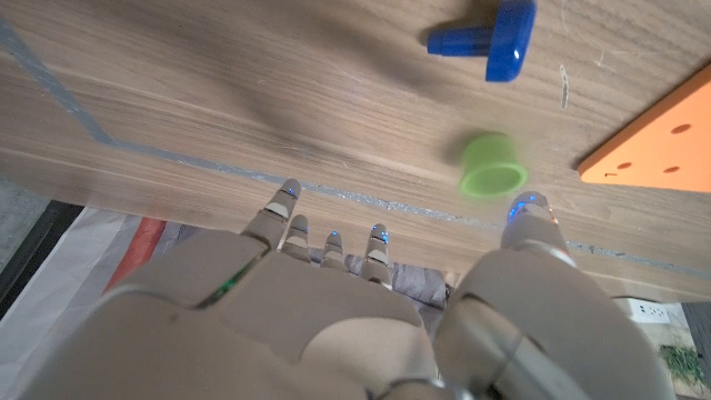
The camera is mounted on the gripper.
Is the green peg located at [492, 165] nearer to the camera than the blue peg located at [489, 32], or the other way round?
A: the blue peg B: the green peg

A

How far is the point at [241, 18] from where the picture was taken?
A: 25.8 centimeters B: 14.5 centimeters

B

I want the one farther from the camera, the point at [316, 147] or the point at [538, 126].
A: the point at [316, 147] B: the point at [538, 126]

A

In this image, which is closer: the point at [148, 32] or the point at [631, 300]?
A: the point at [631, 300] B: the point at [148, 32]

B

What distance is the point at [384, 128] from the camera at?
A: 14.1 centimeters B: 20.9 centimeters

B

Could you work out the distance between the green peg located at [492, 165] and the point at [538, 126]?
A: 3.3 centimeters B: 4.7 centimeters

B

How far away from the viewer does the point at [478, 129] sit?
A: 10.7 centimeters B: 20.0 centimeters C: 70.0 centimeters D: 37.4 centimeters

B

